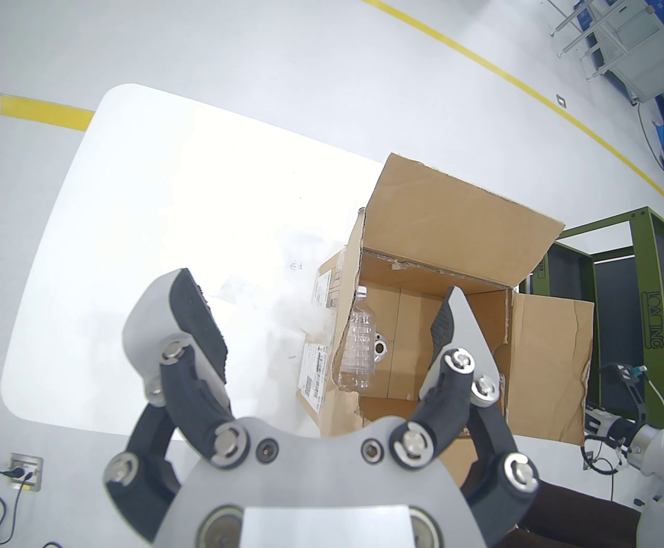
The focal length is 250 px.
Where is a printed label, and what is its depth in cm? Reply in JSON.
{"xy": [314, 356], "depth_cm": 36.9}
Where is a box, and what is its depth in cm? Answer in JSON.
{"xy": [427, 233], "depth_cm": 33.2}
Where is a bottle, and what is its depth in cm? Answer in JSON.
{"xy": [358, 362], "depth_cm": 42.1}
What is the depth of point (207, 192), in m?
0.445
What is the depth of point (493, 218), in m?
0.324
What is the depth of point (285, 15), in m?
1.283
